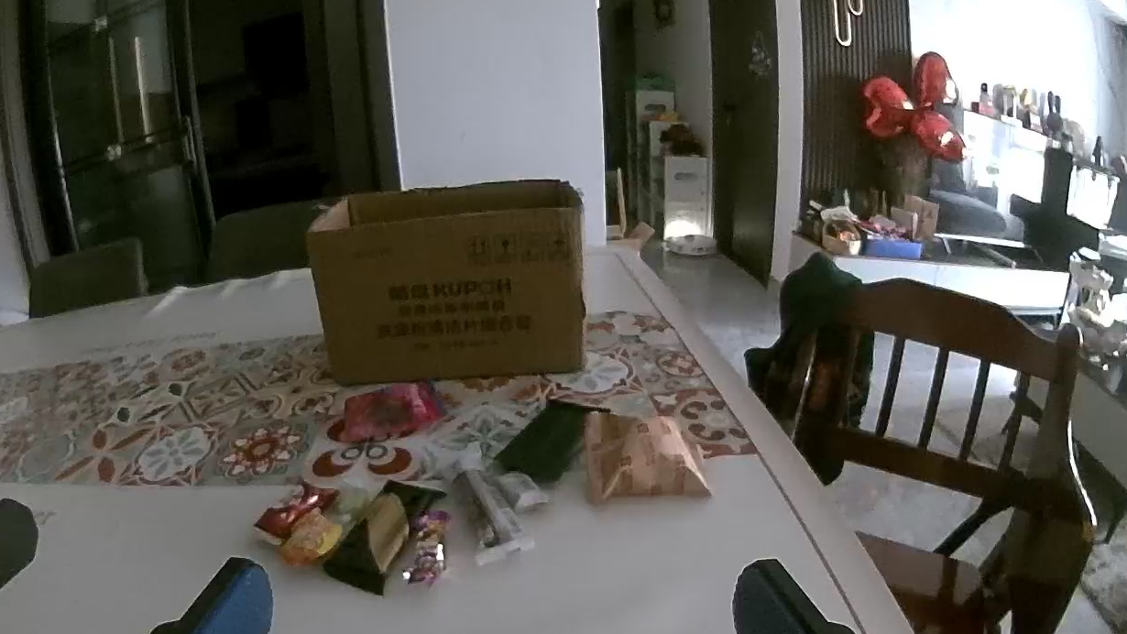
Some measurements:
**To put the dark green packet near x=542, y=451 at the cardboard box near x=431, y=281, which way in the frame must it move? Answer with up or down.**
up

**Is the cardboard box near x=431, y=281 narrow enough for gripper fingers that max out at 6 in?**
no

